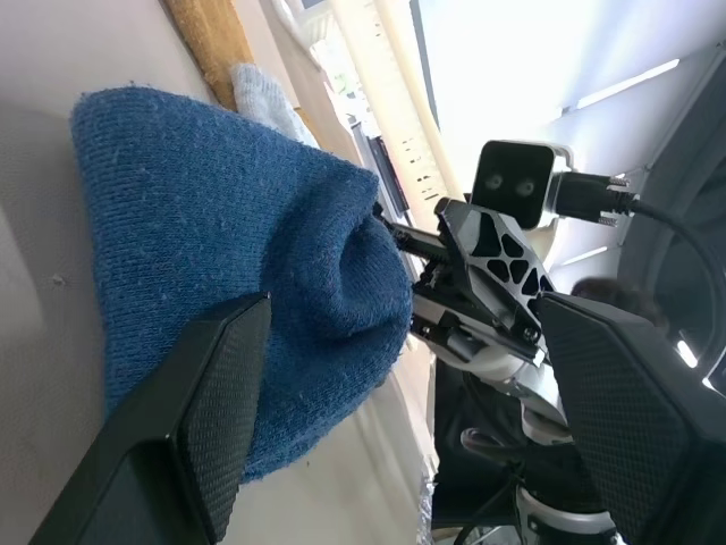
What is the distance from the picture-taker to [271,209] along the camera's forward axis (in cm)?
11.4

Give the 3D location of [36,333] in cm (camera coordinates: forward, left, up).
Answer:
(7.6, 5.6, -1.0)

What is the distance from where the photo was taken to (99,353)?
0.283 ft

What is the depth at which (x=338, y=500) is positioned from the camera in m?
0.17

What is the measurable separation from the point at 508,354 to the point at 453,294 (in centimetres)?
4.5

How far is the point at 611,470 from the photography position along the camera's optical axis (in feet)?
0.24

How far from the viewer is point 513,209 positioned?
210 millimetres

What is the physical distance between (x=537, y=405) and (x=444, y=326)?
107mm

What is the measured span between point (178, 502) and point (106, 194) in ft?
0.19

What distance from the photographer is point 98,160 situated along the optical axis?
84 mm

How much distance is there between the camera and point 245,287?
0.341ft

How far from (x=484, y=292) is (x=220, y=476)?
4.41 inches

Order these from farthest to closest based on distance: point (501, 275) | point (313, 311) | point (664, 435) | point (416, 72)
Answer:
point (416, 72)
point (501, 275)
point (313, 311)
point (664, 435)

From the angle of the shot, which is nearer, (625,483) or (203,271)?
(625,483)

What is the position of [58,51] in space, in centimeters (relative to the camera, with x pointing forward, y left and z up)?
(10.9, 7.5, 5.5)

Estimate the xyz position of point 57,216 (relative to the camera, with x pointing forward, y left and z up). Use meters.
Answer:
(0.090, 0.063, 0.012)

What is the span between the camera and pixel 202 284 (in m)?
0.09

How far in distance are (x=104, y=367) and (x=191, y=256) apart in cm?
2.6

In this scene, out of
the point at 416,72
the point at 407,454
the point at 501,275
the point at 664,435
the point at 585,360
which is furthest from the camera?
the point at 416,72

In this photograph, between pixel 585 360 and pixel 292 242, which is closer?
pixel 585 360

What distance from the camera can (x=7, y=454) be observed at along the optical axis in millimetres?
65

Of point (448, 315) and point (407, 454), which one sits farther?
point (407, 454)

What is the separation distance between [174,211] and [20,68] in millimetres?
50
